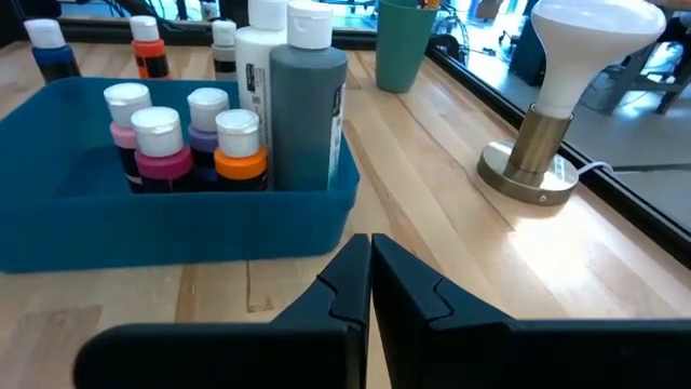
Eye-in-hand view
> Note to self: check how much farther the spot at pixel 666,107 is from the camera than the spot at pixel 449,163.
Looks like 284.9 cm.
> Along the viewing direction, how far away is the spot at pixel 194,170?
24.1 cm, roughly.
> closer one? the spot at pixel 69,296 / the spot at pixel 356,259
The spot at pixel 356,259 sits closer.
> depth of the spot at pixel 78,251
22.4 cm or so.
